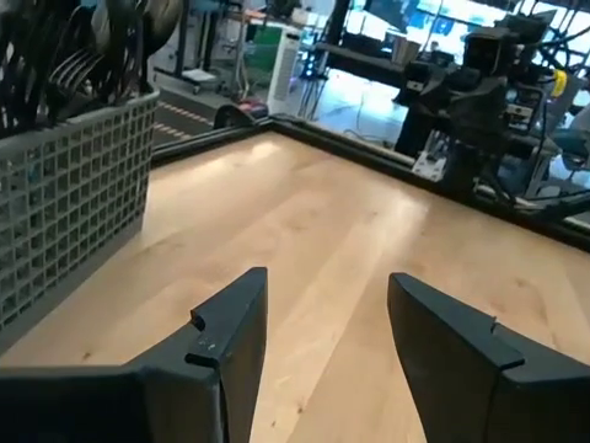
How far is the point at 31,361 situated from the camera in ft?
0.772

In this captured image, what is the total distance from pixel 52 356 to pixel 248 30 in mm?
4836

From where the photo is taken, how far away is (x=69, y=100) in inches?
11.00

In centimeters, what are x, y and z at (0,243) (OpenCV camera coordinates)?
(-15.6, 1.1, 21.0)

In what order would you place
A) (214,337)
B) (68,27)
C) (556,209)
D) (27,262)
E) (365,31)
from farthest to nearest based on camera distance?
(365,31)
(556,209)
(68,27)
(27,262)
(214,337)

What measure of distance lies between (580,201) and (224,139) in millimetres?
585

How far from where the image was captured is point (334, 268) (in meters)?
0.408

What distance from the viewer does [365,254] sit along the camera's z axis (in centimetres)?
45.0

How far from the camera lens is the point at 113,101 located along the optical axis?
293 mm

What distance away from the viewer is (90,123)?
25.0 centimetres

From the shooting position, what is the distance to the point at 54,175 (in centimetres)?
23.5

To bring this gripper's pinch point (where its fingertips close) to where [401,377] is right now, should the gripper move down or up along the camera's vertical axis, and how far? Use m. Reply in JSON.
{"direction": "down", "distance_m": 0.098}

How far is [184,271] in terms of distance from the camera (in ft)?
1.129

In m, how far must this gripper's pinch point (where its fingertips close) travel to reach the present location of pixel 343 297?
0.267

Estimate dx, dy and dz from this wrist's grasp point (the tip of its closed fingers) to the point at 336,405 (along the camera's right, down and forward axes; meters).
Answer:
(0.017, 0.102, 0.153)

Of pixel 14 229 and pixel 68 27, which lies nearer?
pixel 14 229

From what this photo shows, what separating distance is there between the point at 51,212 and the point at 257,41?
4765 mm

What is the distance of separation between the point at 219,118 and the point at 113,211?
0.455 metres

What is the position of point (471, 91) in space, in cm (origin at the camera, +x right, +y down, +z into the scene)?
(23.0, -16.9, 51.6)

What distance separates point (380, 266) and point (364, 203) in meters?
0.163

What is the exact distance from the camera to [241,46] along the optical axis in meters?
4.451

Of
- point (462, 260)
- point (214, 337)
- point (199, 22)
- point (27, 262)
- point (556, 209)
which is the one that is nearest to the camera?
point (214, 337)

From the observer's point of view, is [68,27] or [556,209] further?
[556,209]

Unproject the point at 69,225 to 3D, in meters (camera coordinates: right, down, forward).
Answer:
(-0.150, 0.003, 0.265)

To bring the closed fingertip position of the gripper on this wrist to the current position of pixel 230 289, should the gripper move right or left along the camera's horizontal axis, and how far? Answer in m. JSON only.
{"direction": "left", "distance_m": 0.026}

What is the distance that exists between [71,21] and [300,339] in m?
0.287

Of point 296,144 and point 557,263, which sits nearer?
point 557,263
